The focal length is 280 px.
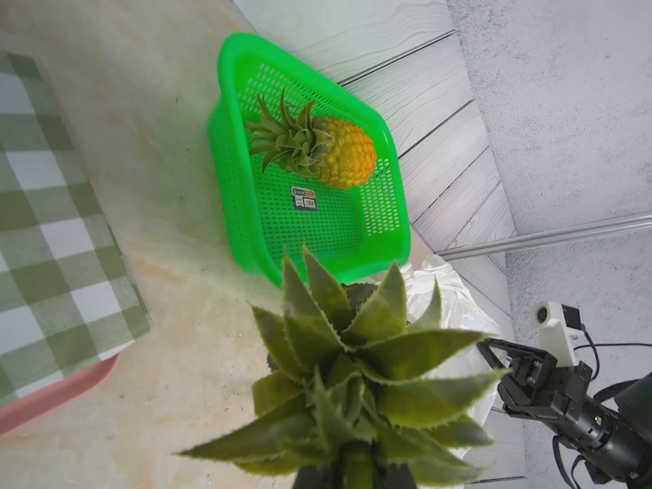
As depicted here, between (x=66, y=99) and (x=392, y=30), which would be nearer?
(x=66, y=99)

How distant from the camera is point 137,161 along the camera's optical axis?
0.301m

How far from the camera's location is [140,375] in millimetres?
265

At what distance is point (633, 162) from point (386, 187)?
1.719ft

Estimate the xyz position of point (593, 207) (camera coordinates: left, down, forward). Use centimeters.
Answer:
(-67.9, -8.9, 67.7)

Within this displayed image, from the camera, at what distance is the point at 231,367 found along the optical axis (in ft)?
1.084

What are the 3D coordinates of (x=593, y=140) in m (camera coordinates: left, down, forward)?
(-0.534, -0.195, 0.541)

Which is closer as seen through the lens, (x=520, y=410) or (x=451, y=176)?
(x=520, y=410)

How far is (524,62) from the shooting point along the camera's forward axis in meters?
0.457

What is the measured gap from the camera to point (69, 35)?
280 millimetres

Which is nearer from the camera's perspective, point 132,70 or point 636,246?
point 132,70

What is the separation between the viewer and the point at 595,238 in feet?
2.376

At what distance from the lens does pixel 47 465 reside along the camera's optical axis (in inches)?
8.33

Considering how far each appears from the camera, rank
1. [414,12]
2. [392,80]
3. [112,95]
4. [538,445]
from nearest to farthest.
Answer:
[112,95] < [414,12] < [392,80] < [538,445]

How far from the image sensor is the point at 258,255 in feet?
0.900

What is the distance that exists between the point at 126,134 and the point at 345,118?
295mm

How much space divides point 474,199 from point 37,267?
808 millimetres

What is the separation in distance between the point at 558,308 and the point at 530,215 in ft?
1.698

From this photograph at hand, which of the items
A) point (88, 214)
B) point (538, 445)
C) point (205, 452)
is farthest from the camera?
point (538, 445)

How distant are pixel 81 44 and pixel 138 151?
91 mm

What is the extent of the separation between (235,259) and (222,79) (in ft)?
0.594

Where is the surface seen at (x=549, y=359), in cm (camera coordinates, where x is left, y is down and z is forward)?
(-25.4, 12.2, 29.6)

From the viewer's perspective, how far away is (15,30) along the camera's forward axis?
25.3 centimetres
